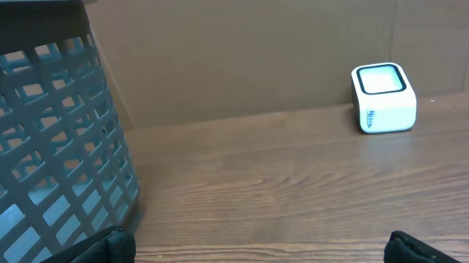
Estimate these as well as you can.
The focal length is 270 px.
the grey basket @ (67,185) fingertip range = 21.5 cm
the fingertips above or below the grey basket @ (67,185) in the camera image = below
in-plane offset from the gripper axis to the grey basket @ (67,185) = left 16.6 cm; down 5.9 cm
